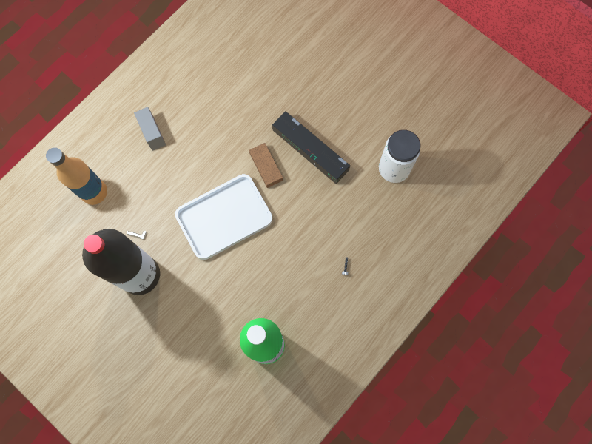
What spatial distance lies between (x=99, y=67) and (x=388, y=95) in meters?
1.359

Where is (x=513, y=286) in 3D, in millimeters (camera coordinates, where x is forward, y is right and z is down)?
(2148, 742, 221)

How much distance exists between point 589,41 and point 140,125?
94.8 centimetres

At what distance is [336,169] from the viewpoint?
1.364m

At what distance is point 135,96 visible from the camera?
1450mm

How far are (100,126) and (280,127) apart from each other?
0.413m

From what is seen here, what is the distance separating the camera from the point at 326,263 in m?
1.348

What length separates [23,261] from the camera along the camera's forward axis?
4.448 ft

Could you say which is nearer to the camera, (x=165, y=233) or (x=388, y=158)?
(x=388, y=158)

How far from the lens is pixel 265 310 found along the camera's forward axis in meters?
1.324

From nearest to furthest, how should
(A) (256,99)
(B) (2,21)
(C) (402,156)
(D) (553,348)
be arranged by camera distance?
(C) (402,156) → (A) (256,99) → (D) (553,348) → (B) (2,21)

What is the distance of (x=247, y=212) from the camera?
1.375 m

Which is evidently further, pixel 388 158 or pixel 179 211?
pixel 179 211

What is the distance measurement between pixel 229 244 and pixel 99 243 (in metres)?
0.350

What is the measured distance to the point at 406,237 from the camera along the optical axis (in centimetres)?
136.1

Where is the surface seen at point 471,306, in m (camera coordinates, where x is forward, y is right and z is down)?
(2.132, 0.593, 0.287)

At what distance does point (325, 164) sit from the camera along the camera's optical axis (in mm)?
1368
